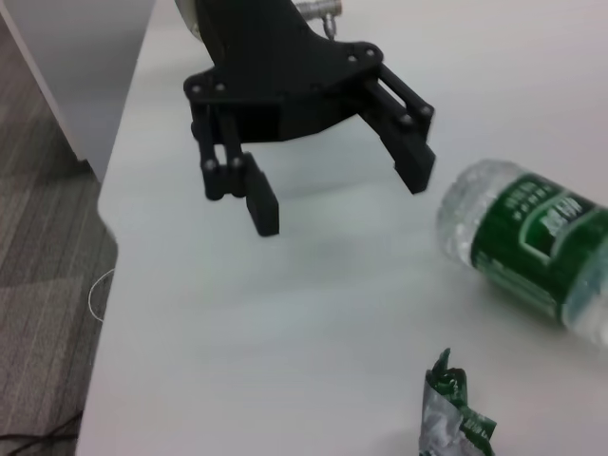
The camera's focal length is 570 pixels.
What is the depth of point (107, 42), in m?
0.767
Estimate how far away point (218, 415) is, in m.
0.291
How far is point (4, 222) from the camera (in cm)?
167.1
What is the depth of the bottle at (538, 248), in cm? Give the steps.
Real size ≈ 5.5 cm
Endpoints: (513, 292), (572, 193)
Apparent size = √((572 − 513)² + (292 − 193)²) = 115 px
Depth = focal length × real size / apparent size = 570 × 5.5 / 115 = 27.3 cm
